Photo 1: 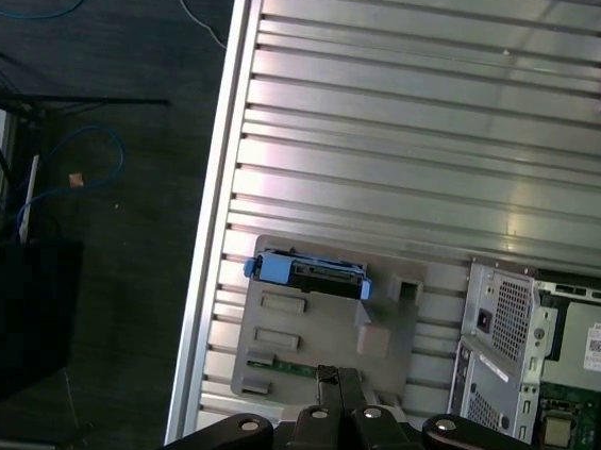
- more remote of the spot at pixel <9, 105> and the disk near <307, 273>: the spot at pixel <9, 105>
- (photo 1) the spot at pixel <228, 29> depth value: 1.407 m
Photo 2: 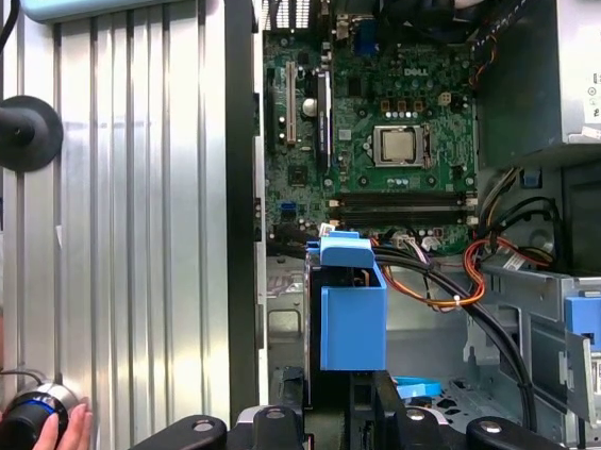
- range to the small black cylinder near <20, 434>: 0.420 m
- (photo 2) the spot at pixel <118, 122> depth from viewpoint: 0.470 m
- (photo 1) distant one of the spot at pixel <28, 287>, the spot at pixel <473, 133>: the spot at pixel <28, 287>
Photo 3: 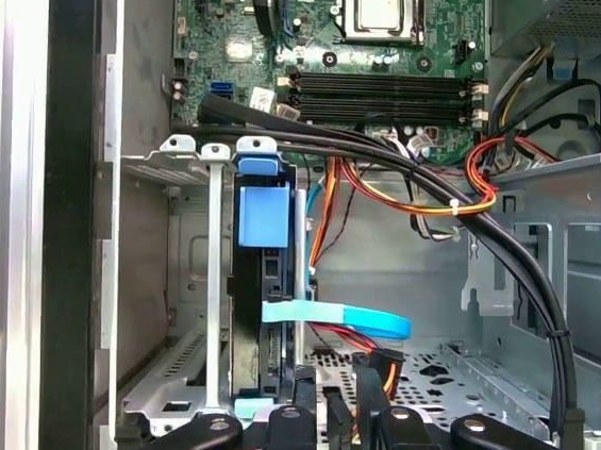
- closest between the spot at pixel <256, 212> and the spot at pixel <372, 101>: the spot at pixel <256, 212>
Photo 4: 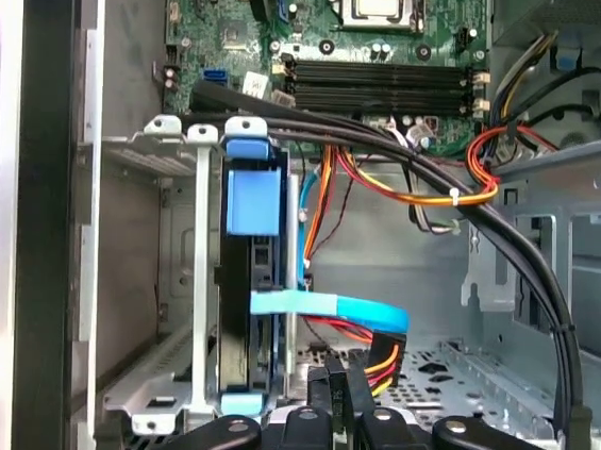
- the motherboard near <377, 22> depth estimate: 0.313 m
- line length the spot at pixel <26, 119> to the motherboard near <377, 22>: 0.251 m
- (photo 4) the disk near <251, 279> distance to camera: 0.180 m
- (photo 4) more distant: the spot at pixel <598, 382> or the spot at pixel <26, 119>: the spot at pixel <598, 382>
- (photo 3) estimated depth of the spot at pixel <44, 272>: 0.166 m
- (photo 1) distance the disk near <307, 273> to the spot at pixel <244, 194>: 0.202 m
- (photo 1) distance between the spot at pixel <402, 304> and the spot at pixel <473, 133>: 0.238 m
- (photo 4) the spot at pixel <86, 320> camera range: 0.164 m
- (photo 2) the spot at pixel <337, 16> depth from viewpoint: 0.423 m
